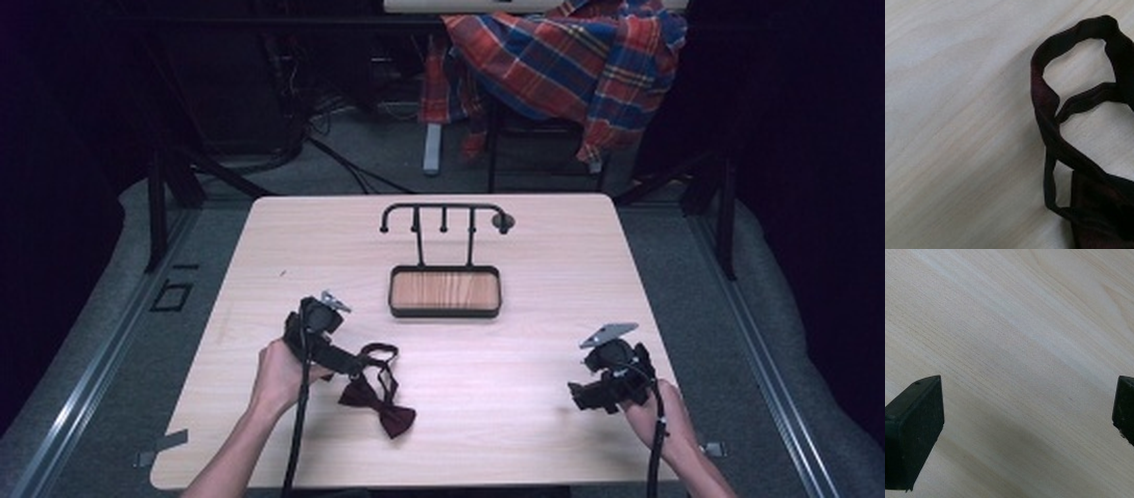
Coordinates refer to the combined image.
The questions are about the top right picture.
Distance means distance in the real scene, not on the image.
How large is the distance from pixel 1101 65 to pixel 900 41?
10.0 cm

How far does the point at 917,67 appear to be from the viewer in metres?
0.144

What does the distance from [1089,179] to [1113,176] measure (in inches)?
0.47

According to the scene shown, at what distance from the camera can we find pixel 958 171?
0.139 metres

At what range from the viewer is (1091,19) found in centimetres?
15.3

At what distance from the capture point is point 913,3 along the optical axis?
0.485 feet

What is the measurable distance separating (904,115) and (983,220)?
61mm

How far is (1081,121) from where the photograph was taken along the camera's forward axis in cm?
14.9

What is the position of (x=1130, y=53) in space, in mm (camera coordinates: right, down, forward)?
(57, -33, 148)

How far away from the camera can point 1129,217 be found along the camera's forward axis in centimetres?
12.7

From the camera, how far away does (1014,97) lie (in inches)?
5.78

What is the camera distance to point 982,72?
0.482ft

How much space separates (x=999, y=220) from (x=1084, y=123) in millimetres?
60

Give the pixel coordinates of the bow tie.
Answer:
(1096, 227)

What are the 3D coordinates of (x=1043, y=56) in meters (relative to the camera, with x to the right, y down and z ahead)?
(0.016, -0.033, 0.148)
